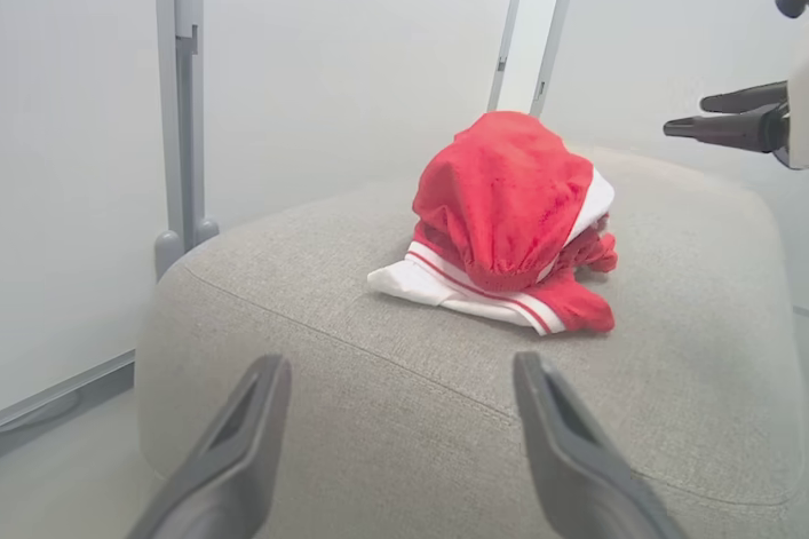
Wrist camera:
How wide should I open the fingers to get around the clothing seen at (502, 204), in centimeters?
I'd estimate 17.3 centimeters.

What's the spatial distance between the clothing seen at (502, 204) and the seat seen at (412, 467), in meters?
Straight line: 0.193 meters.

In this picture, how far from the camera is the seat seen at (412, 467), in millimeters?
The depth is 374 millimeters.

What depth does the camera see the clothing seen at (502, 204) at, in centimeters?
Roughly 40.3 centimeters from the viewpoint.

